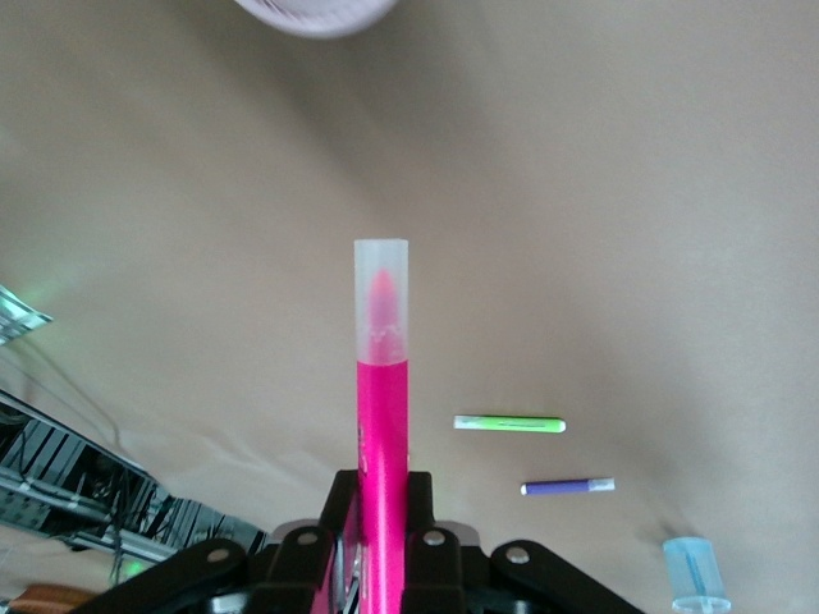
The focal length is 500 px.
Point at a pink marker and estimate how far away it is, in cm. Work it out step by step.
Position in the image: (381, 275)
Endpoints: (358, 426), (407, 426)
Apparent size = 407 - 358 = 49 px
Actual size: about 1.4 cm
Distance from the camera = focal length * actual size / apparent size = 500 * 1.4 / 49 = 14.3 cm
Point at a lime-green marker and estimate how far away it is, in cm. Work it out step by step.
Position in the image: (479, 422)
Endpoints: (454, 421), (564, 425)
Apparent size = sqrt((564 - 454)^2 + (425 - 421)^2) = 110 px
Actual size: about 13.0 cm
Distance from the camera = focal length * actual size / apparent size = 500 * 13.0 / 110 = 59.1 cm
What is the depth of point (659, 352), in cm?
48.1
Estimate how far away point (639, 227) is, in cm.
37.6
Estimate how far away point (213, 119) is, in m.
0.343
